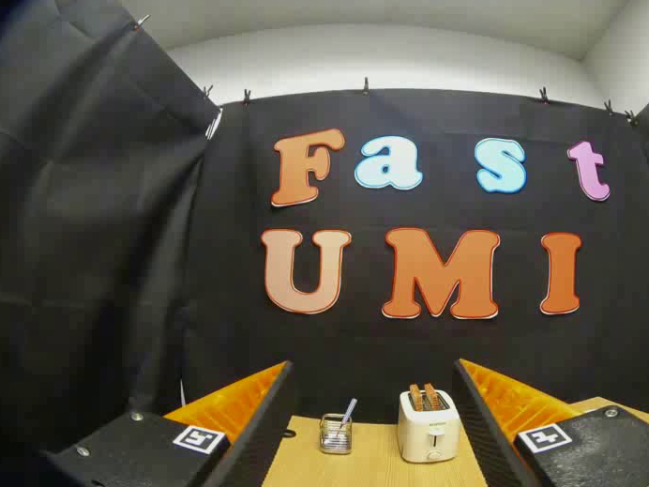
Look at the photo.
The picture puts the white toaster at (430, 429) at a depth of 0.455 m.
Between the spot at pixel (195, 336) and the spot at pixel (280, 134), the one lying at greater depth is the spot at pixel (280, 134).
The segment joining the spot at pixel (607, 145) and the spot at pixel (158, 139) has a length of 1.783 m.
